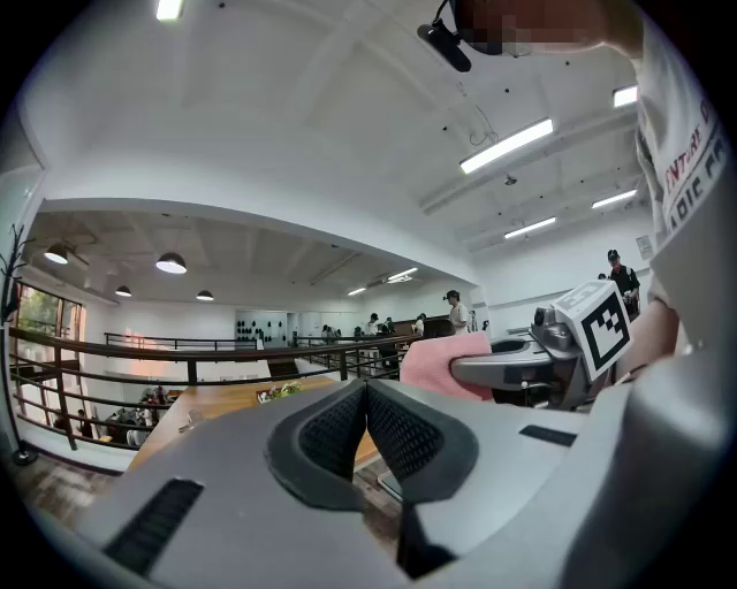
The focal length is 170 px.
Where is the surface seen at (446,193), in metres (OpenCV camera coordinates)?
(1.597, -2.002, 2.968)

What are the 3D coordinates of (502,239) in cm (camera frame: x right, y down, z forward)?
(396.2, -159.6, 413.1)

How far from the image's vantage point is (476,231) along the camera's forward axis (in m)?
4.069

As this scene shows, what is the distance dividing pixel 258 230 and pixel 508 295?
22.677 ft

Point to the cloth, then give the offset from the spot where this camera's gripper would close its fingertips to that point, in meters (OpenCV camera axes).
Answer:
[433, 362], offset (0.076, 0.030, 0.088)

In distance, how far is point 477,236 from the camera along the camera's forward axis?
4057mm

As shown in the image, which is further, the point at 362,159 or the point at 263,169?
the point at 362,159

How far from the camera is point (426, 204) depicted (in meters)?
3.318

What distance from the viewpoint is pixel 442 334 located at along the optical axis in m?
1.543

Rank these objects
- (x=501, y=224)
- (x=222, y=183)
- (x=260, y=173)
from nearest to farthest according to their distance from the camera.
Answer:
(x=222, y=183) < (x=260, y=173) < (x=501, y=224)

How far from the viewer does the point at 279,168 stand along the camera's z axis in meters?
1.598

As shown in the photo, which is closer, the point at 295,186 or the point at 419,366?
the point at 419,366

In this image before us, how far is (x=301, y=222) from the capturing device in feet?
5.271

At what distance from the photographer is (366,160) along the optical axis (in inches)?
95.75

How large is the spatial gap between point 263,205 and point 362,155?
75.14 inches

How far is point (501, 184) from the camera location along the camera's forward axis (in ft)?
8.392

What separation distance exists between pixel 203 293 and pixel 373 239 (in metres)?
5.519

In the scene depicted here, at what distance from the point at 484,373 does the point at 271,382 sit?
1423 mm
